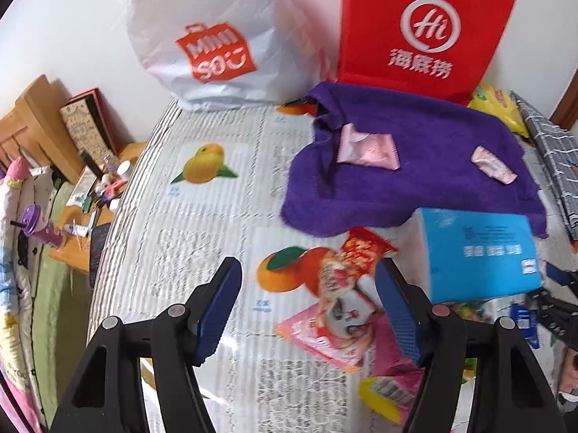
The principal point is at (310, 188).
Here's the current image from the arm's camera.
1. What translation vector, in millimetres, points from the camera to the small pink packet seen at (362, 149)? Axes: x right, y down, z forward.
(62, -57, 275)
